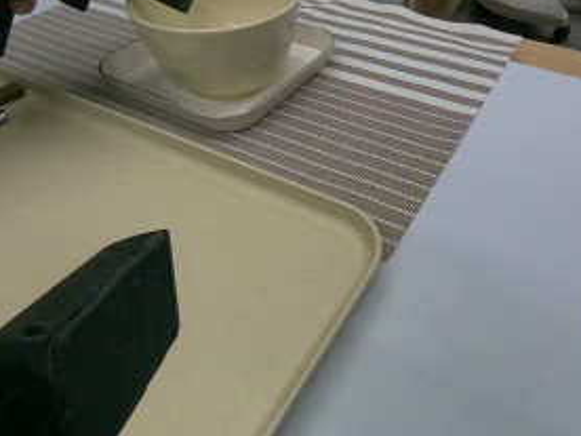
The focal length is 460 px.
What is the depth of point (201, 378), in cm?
20.0
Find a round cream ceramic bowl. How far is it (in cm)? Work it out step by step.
Location: (217, 45)
Edge pixels: (139, 32), (293, 32)
Size in pixels = 293 - 139 = 154 px
True size ≈ 10.1 cm
Distance from the camera = focal length · true size / size in pixels = 460 · 10.1 / 154 = 30.2 cm
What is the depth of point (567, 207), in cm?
27.5
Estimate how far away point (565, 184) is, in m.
0.289
